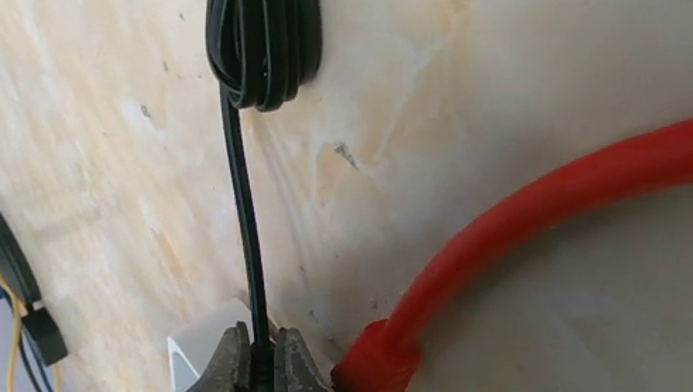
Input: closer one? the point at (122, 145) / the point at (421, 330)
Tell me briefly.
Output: The point at (421, 330), it seems.
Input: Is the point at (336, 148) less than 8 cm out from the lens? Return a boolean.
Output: false
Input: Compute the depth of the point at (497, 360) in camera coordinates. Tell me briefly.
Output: About 10.0 cm from the camera.
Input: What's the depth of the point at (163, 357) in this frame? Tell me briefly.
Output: Close to 27.9 cm.
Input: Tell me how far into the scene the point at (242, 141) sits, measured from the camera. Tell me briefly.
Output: Roughly 12.4 cm.
